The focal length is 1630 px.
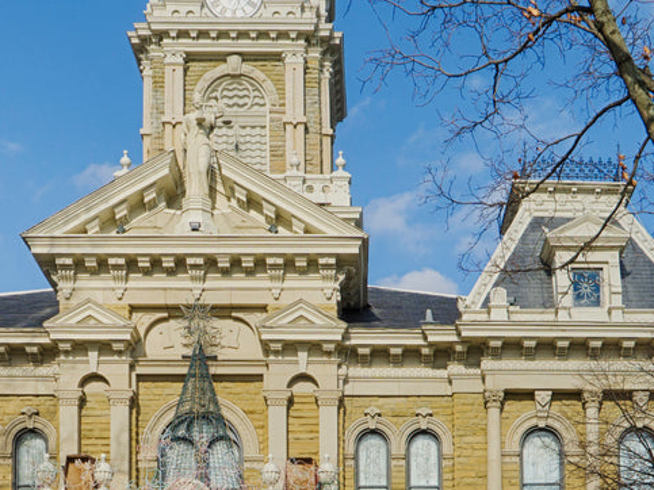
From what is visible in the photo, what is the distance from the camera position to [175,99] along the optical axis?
4010 centimetres

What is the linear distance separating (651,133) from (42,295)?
30913 mm

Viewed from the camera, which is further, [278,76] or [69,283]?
[278,76]

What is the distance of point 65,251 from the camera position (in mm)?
32341

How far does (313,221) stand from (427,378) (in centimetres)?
405

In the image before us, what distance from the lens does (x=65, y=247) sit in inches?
1273

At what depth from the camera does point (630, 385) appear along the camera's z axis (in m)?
33.1

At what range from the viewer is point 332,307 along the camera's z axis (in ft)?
108

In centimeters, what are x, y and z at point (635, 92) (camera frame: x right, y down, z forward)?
(183, -90, 995)

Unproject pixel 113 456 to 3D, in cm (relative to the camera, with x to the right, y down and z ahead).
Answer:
(-423, 419, 3194)

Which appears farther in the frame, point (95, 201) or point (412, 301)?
point (412, 301)

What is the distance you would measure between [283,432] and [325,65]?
13004mm

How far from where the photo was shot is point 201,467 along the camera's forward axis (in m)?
31.7

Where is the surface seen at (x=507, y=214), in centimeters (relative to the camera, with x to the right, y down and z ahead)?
(397, -66, 3667)

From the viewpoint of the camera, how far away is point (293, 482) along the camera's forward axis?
30.3 m

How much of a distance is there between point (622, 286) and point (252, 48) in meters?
11.6

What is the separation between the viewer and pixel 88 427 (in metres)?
32.4

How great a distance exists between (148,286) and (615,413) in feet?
32.1

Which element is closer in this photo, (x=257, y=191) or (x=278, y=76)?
(x=257, y=191)

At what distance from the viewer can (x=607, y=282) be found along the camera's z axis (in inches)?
1335

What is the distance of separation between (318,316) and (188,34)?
10718 mm
